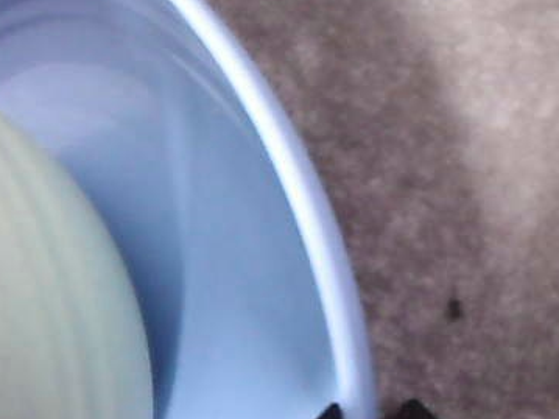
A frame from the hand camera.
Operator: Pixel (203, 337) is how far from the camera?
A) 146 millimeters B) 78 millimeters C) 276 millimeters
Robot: A
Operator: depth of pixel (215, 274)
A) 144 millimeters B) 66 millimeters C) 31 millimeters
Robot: A
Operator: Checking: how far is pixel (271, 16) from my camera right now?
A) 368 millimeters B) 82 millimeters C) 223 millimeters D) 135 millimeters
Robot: D
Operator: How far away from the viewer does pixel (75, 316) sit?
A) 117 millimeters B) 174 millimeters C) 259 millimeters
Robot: A
